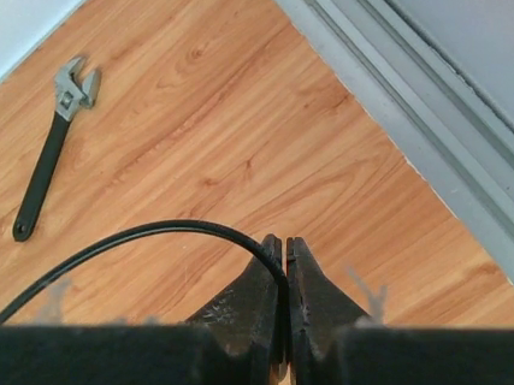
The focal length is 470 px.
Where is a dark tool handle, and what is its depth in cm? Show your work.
Position in the image: (28, 215)
Edge pixels: (18, 241), (63, 119)
Size in pixels = √((63 - 18)² + (241 - 119)²) = 130 px
Real size ≈ 12.8 cm
Depth = focal length · real size / size in pixels = 470 · 12.8 / 130 = 46.3 cm
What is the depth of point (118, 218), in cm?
42.7
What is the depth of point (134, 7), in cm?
47.1
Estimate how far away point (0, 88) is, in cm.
51.7
